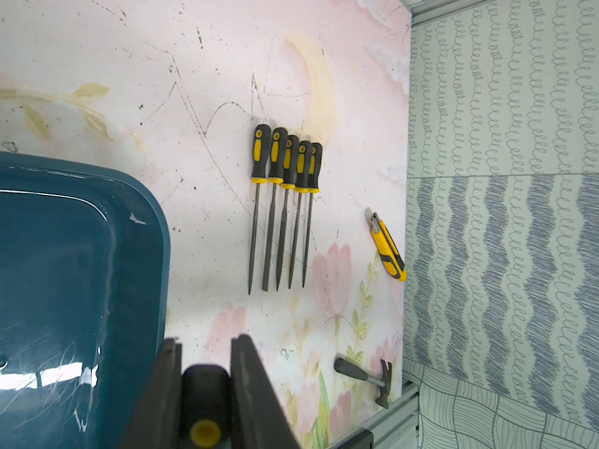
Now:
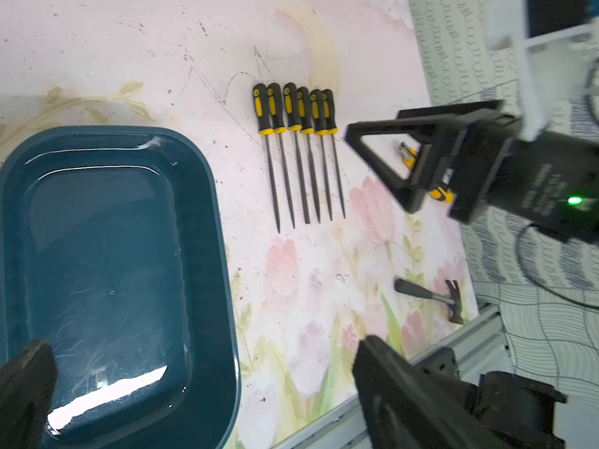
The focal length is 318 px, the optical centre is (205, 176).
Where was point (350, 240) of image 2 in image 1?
[303, 311]
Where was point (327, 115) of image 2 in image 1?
[311, 171]
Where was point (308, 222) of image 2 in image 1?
[265, 288]
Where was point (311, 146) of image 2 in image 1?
[287, 202]
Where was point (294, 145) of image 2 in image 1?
[270, 198]
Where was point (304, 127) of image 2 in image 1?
[285, 181]
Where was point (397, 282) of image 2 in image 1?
[338, 360]
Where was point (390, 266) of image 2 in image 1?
[335, 343]
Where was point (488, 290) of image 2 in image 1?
[413, 369]
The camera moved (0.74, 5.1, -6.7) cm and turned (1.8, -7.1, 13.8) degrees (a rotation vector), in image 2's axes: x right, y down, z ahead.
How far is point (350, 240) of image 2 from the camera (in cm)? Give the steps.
Same point in image 1: (303, 311)
Lens distortion: small, but non-square pixels can throw off triangulation
Depth ≈ 45.7 cm
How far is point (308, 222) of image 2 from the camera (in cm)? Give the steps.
Same point in image 1: (265, 288)
Lens distortion: small, but non-square pixels can throw off triangulation
Depth ≈ 41.8 cm
